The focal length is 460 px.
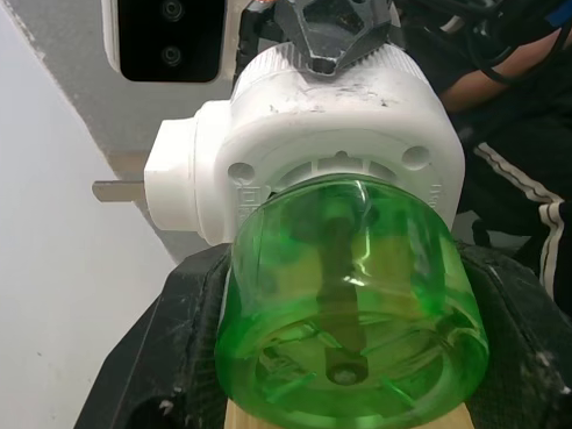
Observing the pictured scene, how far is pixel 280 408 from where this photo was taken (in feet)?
0.248

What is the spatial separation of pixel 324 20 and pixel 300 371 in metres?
0.073

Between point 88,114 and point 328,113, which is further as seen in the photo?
point 88,114

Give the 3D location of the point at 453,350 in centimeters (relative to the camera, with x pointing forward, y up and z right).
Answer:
(6.8, -2.0, 2.5)

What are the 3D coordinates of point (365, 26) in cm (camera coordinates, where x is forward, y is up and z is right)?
(9.9, 4.1, 1.7)

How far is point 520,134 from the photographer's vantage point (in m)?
0.955

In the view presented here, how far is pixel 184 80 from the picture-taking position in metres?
0.182

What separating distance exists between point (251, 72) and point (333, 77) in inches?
0.87

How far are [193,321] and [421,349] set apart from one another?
35 millimetres

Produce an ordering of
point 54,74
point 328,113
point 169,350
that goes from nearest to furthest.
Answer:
1. point 169,350
2. point 328,113
3. point 54,74

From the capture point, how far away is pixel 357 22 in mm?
100

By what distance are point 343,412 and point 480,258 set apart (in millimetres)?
35

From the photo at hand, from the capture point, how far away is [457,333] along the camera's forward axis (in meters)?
0.067

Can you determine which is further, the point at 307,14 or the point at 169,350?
the point at 307,14

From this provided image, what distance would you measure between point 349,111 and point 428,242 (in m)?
0.031

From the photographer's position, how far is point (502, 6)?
0.232 meters

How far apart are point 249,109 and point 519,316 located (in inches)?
2.48

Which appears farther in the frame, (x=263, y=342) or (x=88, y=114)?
(x=88, y=114)

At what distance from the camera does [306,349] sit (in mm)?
69

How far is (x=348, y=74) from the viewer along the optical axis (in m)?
0.096

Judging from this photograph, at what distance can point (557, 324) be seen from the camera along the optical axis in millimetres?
64

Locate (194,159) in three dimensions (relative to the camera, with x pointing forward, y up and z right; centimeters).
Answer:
(11.3, 1.3, -2.2)

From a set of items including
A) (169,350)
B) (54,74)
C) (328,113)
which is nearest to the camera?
(169,350)
